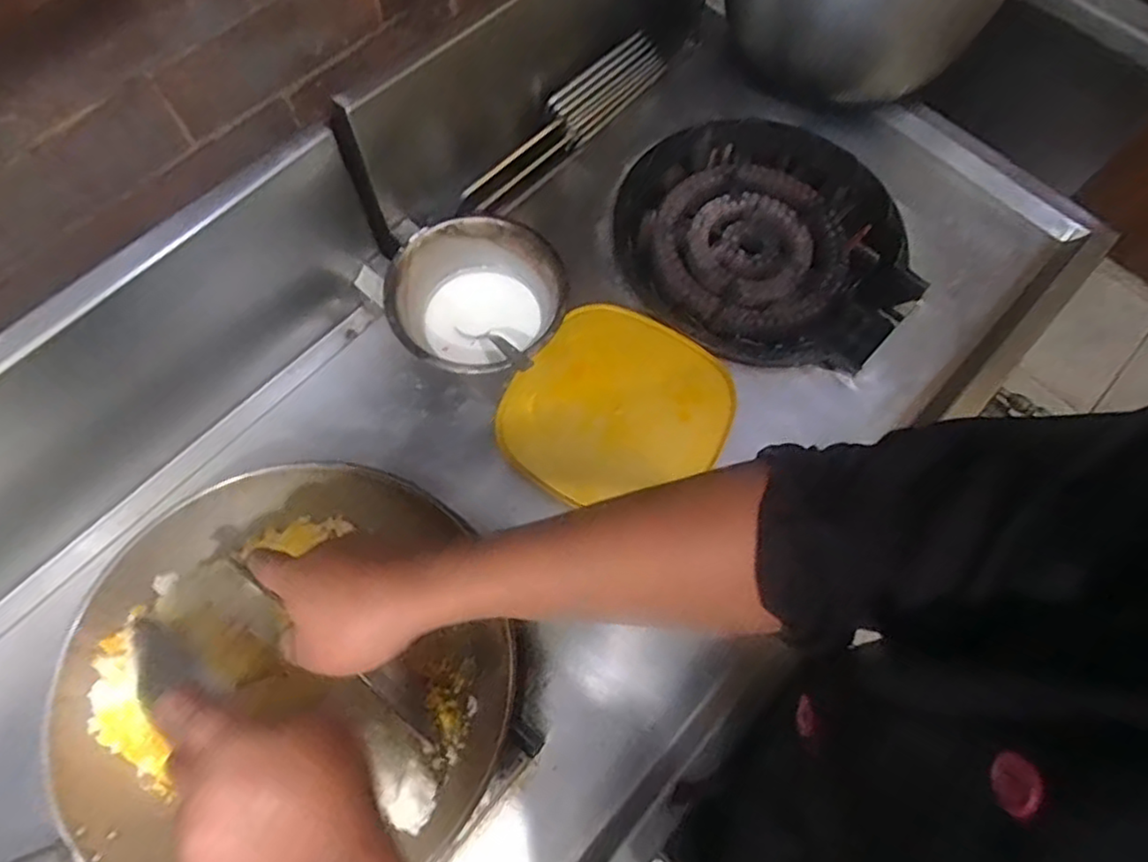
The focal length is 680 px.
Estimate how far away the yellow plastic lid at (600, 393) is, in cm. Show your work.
Edge pixels: (495, 410), (736, 410)
True size ≈ 24.3 cm
Apparent size = 736 - 495 = 241 px
Distance = focal length × true size / apparent size = 680 × 24.3 / 241 = 68.6 cm
